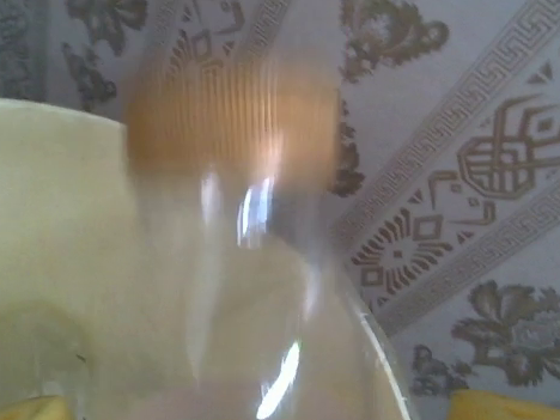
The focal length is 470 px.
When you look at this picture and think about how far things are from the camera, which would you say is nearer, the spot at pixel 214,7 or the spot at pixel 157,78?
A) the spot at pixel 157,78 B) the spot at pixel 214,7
B
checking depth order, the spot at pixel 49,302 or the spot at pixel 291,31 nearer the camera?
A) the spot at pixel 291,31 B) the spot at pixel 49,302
A
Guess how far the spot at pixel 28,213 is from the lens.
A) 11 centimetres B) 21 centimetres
B
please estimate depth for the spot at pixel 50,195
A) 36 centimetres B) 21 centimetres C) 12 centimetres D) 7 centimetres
B
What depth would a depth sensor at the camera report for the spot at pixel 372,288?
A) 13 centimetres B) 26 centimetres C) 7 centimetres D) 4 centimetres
B
